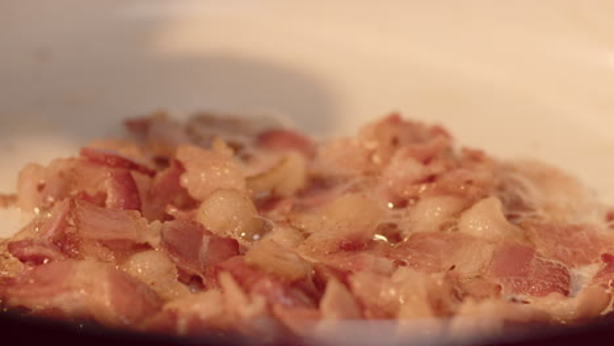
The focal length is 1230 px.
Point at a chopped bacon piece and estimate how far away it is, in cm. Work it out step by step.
Pixel: (442, 252)
Opposite edges: (383, 249), (491, 254)
Size in the image = √((491 − 383)² + (254 − 249)²) = 108 px
True size ≈ 2.2 cm
Depth = focal length × true size ÷ size in the image = 1230 × 2.2 ÷ 108 = 25.1 cm
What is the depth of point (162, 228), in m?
0.248
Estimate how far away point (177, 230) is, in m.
0.249
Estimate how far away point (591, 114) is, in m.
0.316
